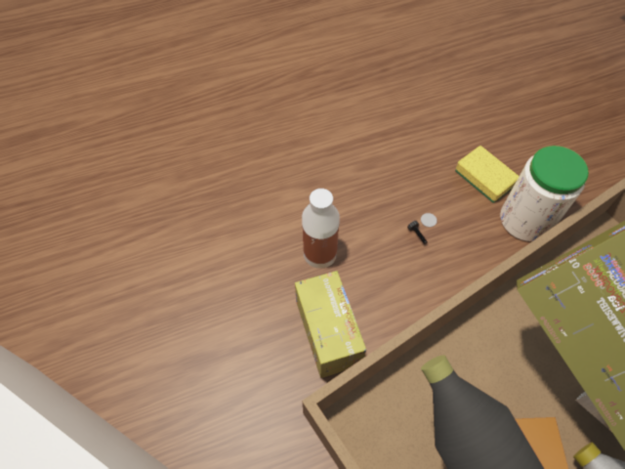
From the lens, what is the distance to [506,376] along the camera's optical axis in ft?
2.446

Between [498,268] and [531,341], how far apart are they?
0.122 m

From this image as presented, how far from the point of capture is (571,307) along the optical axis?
590 mm

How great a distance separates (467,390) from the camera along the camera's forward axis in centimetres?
55.7

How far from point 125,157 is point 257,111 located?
9.83 inches

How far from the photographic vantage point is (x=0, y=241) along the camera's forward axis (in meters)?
0.858

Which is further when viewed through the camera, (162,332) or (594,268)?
(162,332)

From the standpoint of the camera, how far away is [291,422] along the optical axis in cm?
71.8

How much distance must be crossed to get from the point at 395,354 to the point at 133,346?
1.217ft

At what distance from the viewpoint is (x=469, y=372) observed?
2.455 ft

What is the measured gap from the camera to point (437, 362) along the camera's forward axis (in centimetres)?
56.7

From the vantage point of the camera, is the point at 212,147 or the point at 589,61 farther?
the point at 589,61

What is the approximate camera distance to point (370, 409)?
0.723 metres

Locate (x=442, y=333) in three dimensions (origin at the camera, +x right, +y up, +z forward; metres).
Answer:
(0.188, -0.143, 0.777)

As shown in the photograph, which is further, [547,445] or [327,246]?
[327,246]

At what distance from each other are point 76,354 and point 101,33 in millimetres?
681

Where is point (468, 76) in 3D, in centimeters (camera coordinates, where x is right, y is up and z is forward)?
(30.1, 30.5, 104.0)
